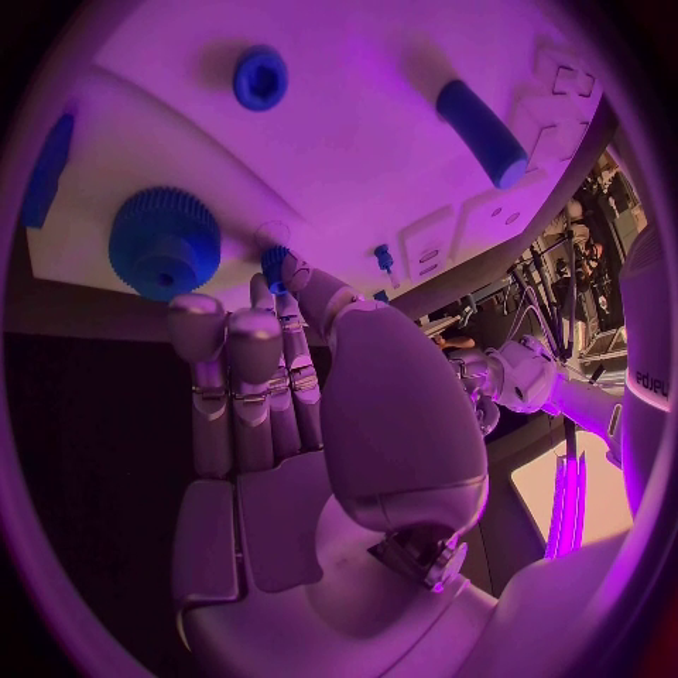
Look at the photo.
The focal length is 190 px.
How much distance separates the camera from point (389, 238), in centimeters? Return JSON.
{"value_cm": 15}
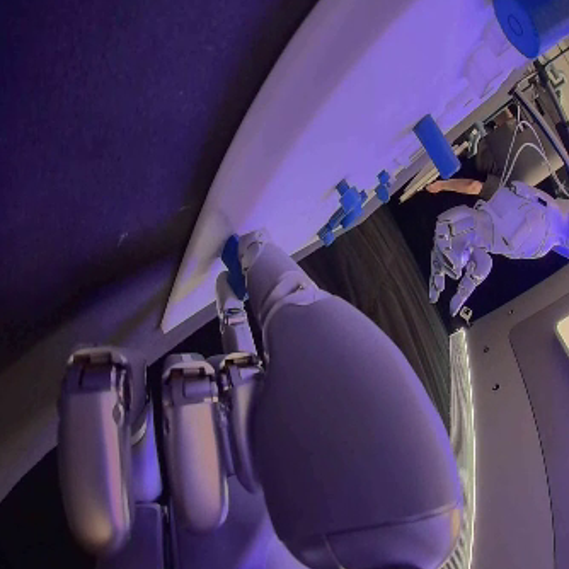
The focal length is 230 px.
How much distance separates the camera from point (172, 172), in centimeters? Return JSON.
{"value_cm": 7}
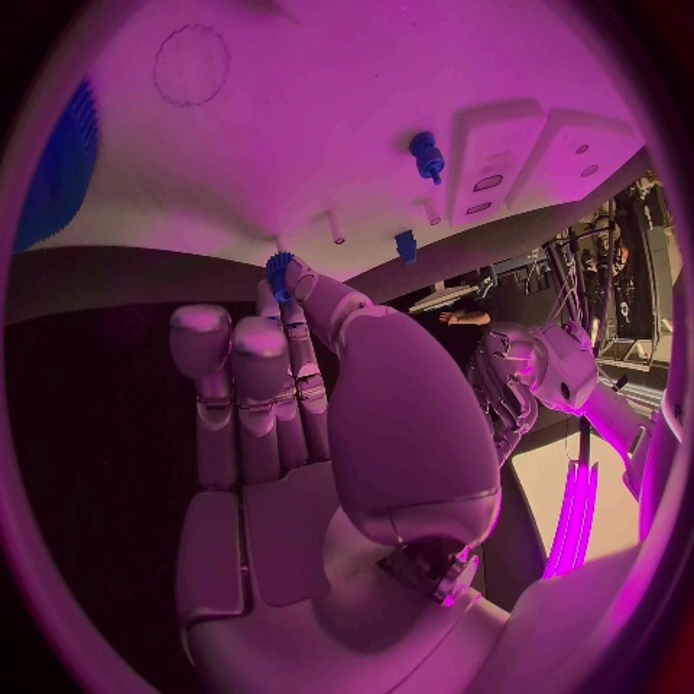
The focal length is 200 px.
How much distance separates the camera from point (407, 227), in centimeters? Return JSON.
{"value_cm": 17}
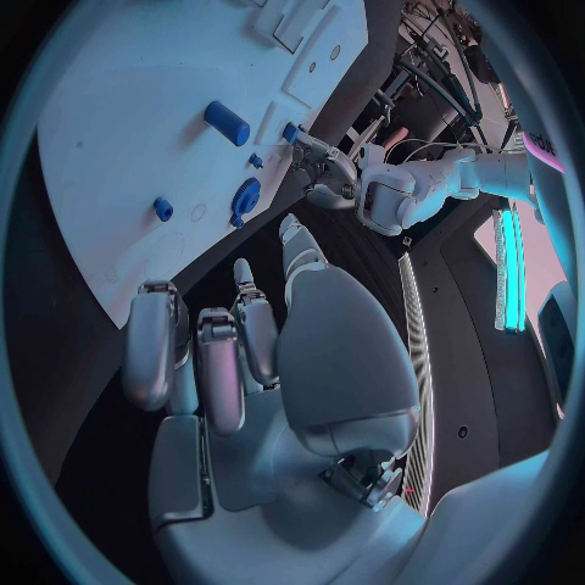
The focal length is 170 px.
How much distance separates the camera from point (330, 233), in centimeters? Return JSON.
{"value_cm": 141}
